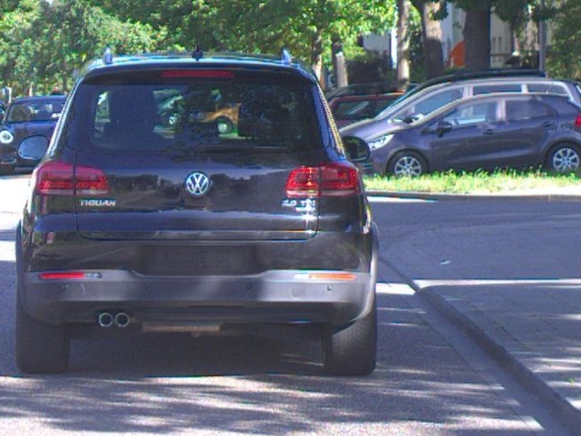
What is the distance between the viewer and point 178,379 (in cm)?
1517

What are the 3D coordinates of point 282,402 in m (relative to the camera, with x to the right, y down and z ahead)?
(-0.04, 0.85, 14.04)

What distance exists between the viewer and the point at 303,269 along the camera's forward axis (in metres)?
14.3

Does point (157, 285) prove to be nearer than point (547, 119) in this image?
Yes

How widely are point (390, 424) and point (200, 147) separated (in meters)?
1.84

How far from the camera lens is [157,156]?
47.0ft

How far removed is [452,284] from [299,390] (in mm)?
7685

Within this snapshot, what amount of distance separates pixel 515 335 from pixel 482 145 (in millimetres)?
32170

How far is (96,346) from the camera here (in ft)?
48.6

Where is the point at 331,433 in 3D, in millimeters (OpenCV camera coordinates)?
(170, 904, 12794)

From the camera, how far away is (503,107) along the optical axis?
161 ft

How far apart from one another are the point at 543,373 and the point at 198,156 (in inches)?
90.1

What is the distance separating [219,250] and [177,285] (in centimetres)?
27

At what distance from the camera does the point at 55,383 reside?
14.9 m

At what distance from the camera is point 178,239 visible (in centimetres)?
1422

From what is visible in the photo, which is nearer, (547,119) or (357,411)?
(357,411)

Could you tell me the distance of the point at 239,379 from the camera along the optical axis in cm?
1526

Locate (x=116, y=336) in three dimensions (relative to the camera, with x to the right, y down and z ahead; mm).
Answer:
(-860, 584, 14899)

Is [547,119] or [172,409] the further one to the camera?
[547,119]

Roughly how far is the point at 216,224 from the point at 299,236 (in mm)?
418

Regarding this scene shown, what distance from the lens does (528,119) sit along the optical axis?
161ft
